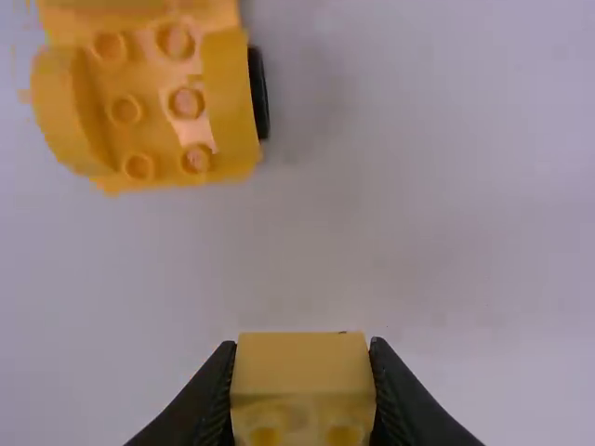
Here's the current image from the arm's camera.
- more distant: point (x=520, y=432) or the yellow block seen at (x=301, y=372): Point (x=520, y=432)
- more distant: point (x=384, y=348) or point (x=1, y=279): Point (x=1, y=279)
- more distant: point (x=403, y=44) or point (x=58, y=400): Point (x=58, y=400)
- Euclidean distance point (x=520, y=432) to the yellow block seen at (x=301, y=372): 0.161m
- point (x=447, y=242) depth value: 0.144m
